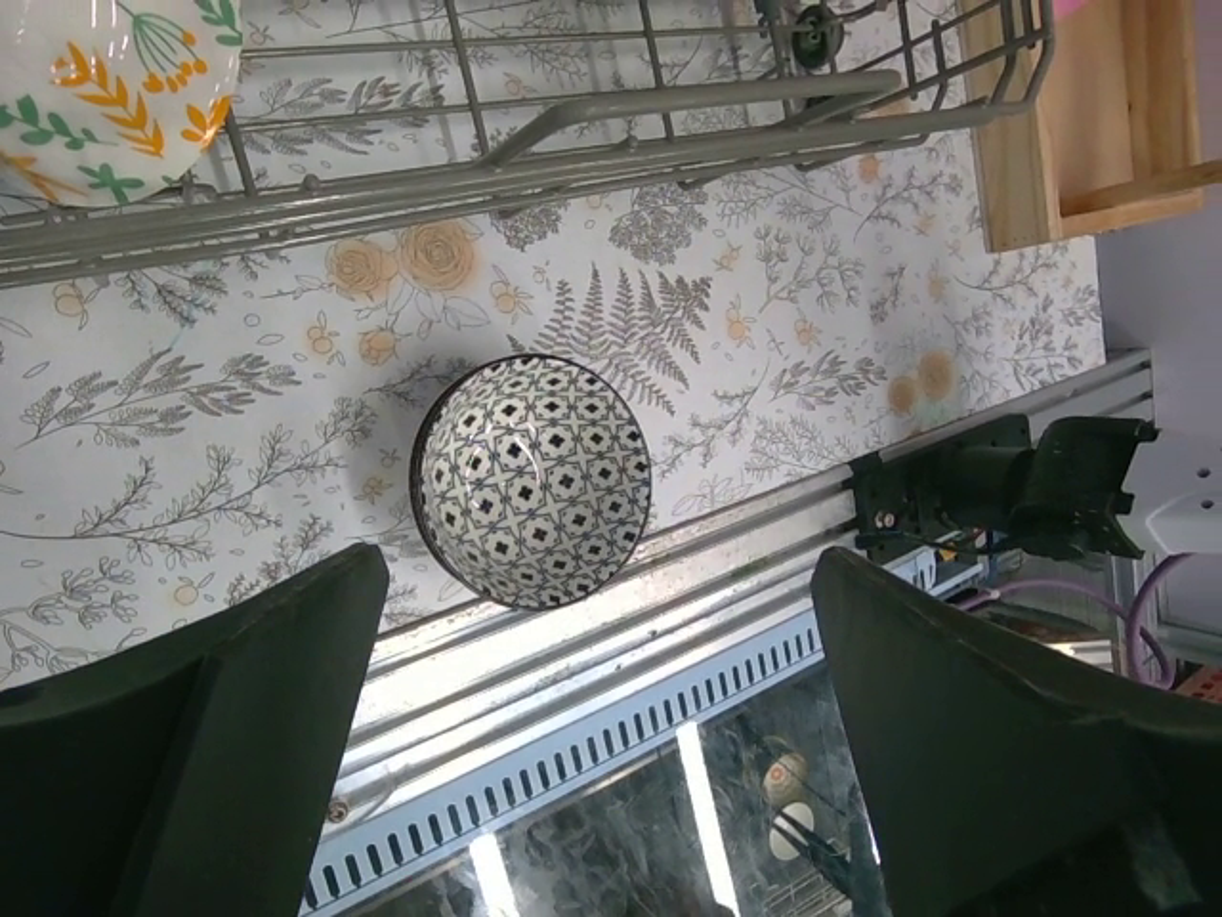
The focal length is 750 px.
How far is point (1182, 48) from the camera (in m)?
0.625
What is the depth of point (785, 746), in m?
0.513
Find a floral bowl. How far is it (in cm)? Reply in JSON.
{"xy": [531, 488], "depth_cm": 33.4}
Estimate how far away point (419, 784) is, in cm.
39.0
